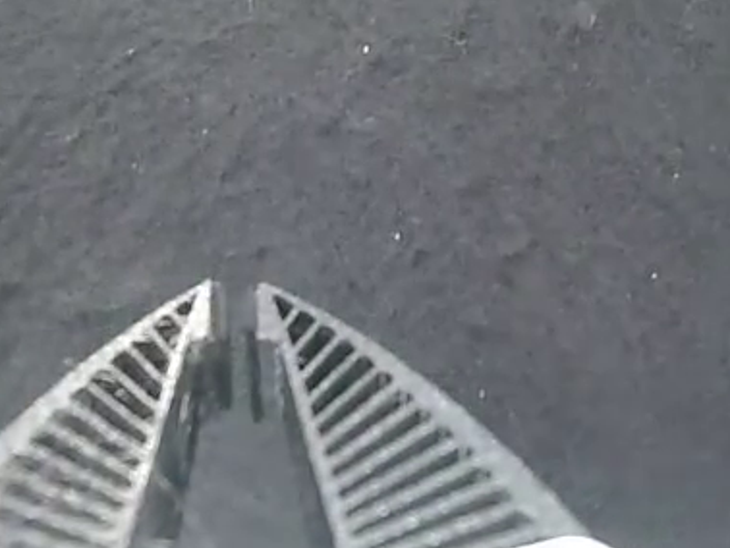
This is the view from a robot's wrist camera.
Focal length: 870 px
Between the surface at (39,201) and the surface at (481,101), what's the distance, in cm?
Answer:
10.2
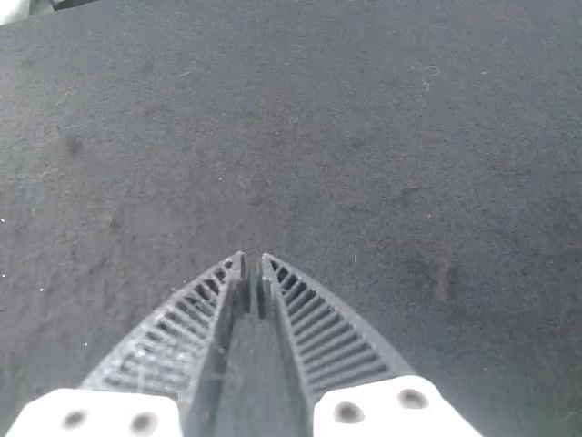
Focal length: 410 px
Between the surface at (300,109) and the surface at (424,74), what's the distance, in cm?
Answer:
8.3
